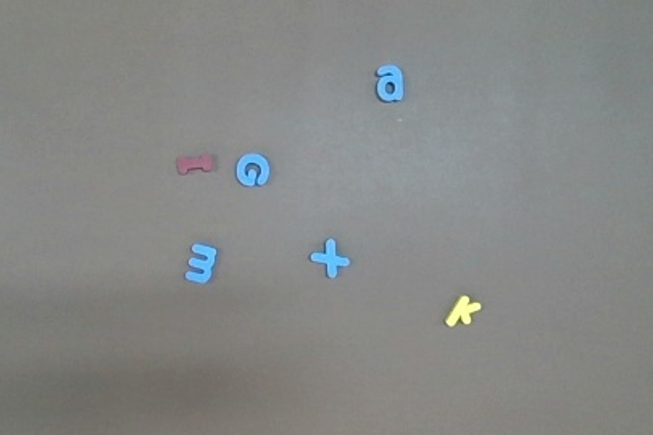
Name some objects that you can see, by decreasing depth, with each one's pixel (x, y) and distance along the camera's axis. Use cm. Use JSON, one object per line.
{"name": "blue plus sign", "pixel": [332, 263], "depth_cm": 61.3}
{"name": "blue letter a", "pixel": [390, 84], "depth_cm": 59.5}

